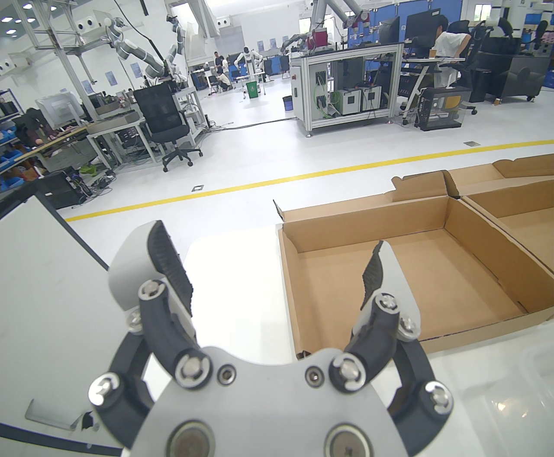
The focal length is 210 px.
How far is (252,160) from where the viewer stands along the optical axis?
2.609 m

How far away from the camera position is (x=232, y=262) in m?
0.428

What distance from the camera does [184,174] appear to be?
104.67 inches

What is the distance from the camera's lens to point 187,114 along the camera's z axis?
320.6cm

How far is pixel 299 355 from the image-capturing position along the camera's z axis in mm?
209

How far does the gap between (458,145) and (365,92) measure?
1.267 metres

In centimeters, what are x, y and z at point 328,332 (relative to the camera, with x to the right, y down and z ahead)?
(8.0, 13.8, 28.0)

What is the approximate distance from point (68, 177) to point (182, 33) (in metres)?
3.070

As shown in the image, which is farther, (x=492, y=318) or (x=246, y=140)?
(x=246, y=140)

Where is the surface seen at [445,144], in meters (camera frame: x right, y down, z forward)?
(1.935, -0.958, 2.171)

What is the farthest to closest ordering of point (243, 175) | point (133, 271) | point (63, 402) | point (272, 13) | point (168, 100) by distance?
1. point (272, 13)
2. point (168, 100)
3. point (243, 175)
4. point (63, 402)
5. point (133, 271)

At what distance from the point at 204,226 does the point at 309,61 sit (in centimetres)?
226.4

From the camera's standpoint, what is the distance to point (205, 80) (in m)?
5.678

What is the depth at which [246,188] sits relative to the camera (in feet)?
6.886

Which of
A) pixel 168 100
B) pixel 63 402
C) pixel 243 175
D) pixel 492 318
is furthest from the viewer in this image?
pixel 168 100

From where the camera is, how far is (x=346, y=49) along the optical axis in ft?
7.676

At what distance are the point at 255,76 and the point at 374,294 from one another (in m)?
7.210

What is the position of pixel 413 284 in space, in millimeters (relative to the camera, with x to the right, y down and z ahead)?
(222, 82, 311)

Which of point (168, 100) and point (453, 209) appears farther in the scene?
point (168, 100)

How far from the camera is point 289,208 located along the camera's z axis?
1.749 metres

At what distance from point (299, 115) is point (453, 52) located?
200.6 centimetres

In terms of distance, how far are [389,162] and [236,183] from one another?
158.8 centimetres

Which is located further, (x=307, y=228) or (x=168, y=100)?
(x=168, y=100)
